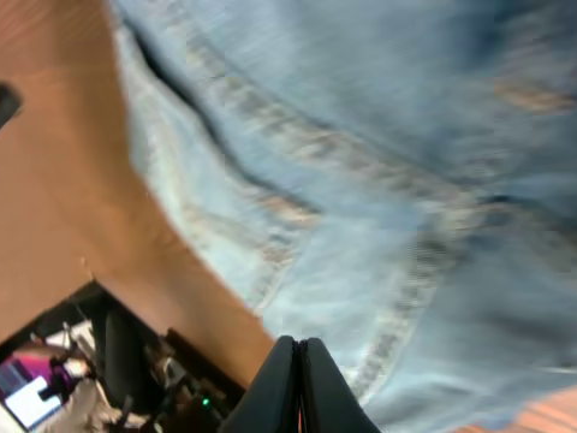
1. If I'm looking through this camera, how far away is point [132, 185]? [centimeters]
About 38.3 centimeters from the camera.
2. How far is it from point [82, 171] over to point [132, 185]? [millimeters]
I'd say 155 millimeters.
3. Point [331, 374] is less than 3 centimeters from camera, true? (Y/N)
N
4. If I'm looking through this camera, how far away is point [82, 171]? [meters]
About 0.492 meters.
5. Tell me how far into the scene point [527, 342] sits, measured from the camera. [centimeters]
Around 14.2 centimeters.
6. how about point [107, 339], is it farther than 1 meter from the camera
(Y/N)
Y
